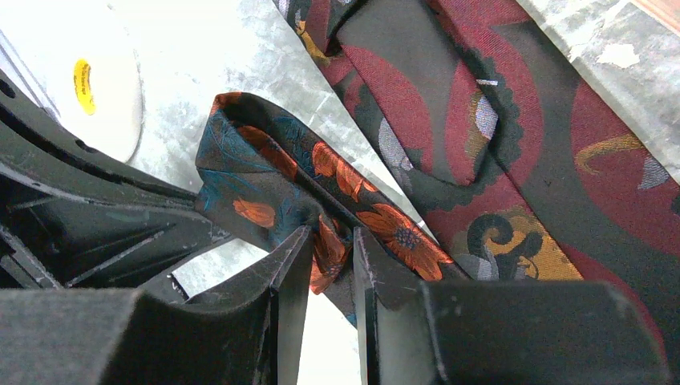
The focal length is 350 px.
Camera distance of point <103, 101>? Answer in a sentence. Point <103, 101> appears at a camera distance of 25.0 cm.
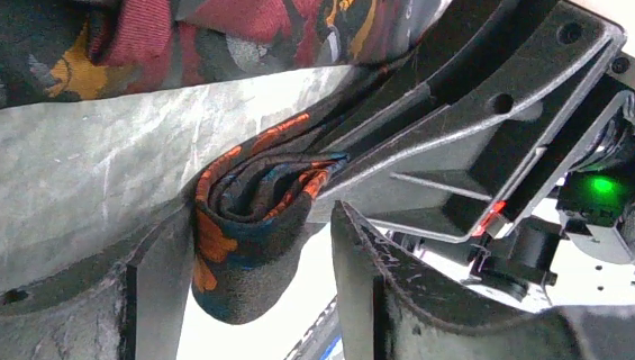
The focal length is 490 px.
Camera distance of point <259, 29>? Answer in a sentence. Point <259, 29> appears at a camera distance of 13.1 cm.
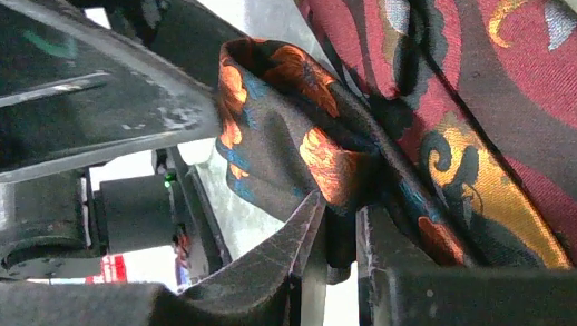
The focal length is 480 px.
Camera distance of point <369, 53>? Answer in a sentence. Point <369, 53> appears at a camera distance of 13.0 cm.
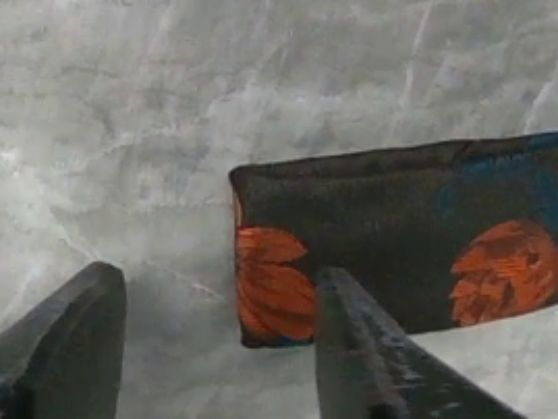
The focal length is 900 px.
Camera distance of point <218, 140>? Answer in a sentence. Point <218, 140> appears at a camera distance of 16.8 cm.
